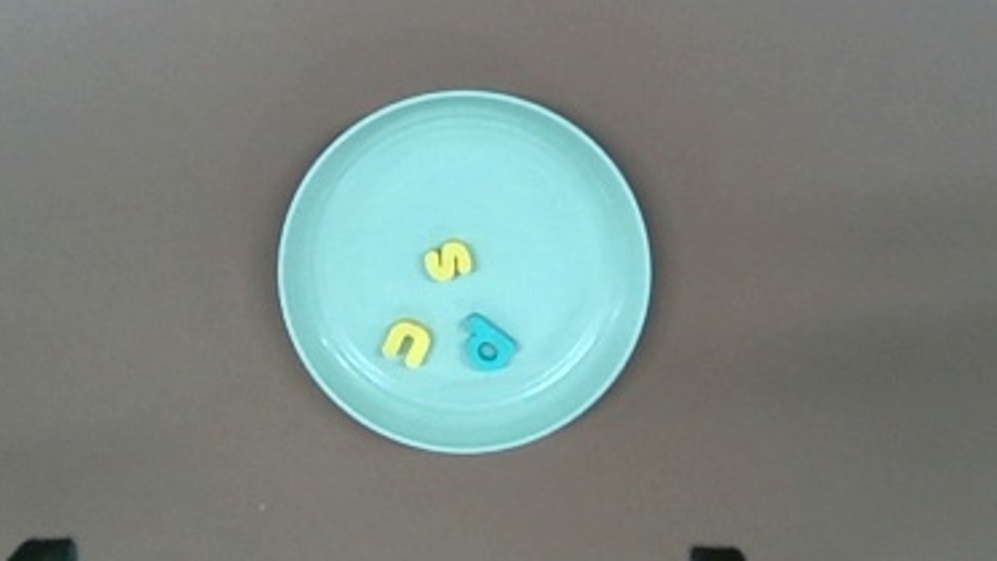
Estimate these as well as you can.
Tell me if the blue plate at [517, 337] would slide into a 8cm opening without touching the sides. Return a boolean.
False

